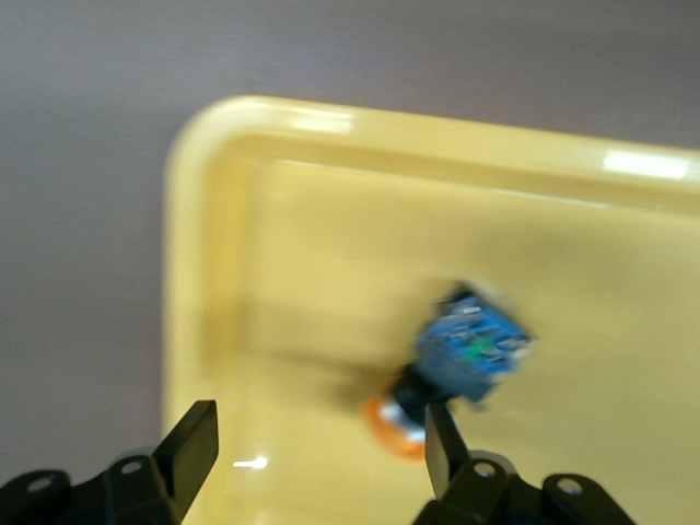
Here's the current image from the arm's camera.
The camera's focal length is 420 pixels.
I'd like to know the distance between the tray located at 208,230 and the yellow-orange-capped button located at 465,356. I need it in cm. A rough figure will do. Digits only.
12
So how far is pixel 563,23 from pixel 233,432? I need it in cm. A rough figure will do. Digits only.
25
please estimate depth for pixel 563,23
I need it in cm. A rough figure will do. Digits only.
17
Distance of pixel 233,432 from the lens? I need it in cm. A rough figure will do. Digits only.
23
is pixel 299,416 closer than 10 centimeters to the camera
no
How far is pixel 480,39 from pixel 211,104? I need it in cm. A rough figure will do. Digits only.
12
